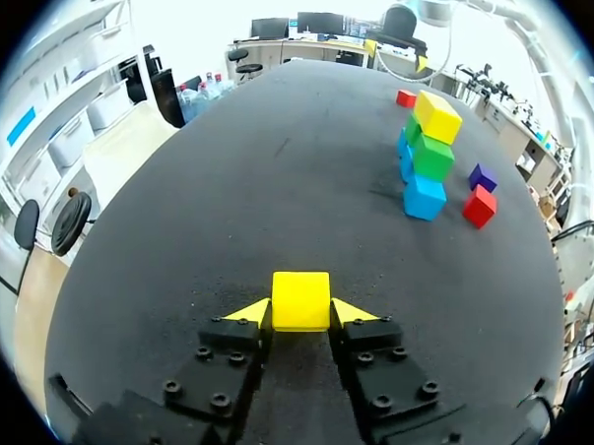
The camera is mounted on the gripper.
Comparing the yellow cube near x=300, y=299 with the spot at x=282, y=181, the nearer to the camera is the yellow cube near x=300, y=299.
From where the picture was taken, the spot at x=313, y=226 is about 162 mm away.
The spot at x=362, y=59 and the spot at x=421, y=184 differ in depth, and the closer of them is the spot at x=421, y=184.
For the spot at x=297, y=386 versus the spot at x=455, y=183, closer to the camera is the spot at x=297, y=386.
